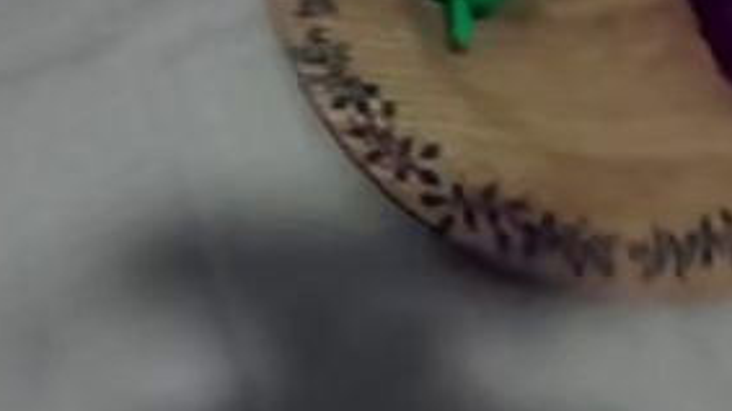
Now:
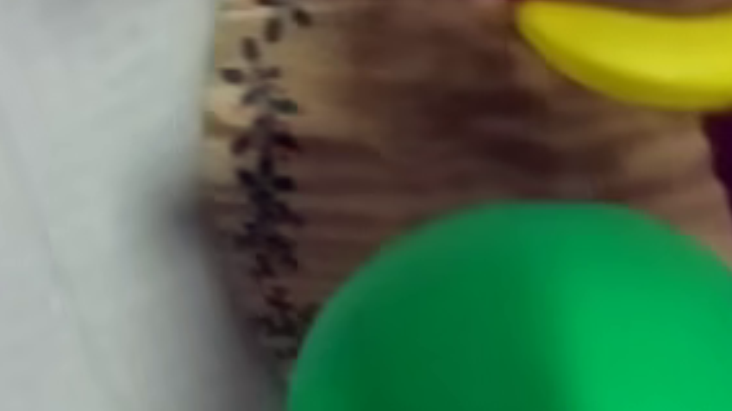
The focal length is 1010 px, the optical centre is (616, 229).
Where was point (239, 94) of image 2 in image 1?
out of view
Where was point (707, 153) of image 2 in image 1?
out of view
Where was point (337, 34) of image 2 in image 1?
out of view
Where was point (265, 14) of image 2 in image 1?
out of view
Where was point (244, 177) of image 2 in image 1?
out of view
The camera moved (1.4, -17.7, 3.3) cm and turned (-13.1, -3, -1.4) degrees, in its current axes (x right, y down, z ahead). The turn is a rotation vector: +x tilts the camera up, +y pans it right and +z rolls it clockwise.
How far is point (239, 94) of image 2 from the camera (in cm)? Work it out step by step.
Same point in image 1: out of view, so can't triangulate
Estimated depth ≈ 29.8 cm
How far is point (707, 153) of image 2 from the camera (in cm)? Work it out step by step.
Same point in image 1: out of view, so can't triangulate
Estimated depth ≈ 34.2 cm
